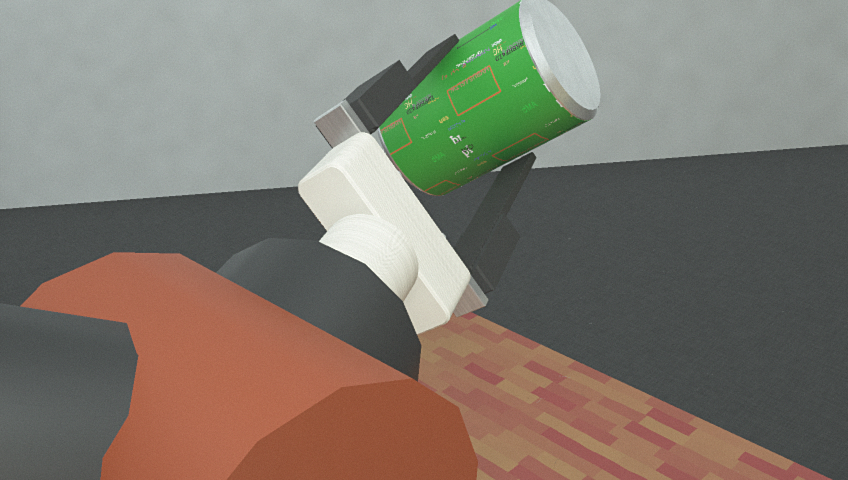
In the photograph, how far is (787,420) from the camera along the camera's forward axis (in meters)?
1.57

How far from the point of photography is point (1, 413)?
0.633ft

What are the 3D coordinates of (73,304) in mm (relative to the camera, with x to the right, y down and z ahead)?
(-100, 18, 247)

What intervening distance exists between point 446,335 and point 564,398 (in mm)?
110

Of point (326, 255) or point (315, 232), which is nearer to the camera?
point (326, 255)

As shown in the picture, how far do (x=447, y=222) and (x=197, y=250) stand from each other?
27.86 inches

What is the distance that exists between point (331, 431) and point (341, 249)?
0.13m

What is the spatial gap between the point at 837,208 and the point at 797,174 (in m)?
0.23

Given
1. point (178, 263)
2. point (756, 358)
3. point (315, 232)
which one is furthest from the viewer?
point (315, 232)

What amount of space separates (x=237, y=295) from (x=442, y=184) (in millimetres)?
253

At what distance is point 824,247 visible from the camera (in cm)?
210.3

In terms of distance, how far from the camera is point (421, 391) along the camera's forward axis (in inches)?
8.68

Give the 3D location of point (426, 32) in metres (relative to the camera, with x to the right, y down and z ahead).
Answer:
(0.007, -0.608, 2.530)

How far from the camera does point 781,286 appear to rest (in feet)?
6.45

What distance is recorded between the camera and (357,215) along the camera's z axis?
34.2cm

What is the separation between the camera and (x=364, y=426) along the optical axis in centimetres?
20.8

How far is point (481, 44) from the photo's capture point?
0.45 m

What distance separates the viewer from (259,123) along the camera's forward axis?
2679 mm

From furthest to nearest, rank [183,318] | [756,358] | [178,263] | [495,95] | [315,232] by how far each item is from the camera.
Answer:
[315,232]
[756,358]
[495,95]
[178,263]
[183,318]

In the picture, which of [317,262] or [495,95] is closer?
[317,262]

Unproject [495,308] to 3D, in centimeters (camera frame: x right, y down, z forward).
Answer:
(16.6, 15.9, 200.3)

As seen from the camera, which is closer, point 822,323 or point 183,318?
point 183,318

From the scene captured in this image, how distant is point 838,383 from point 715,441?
1.31 m
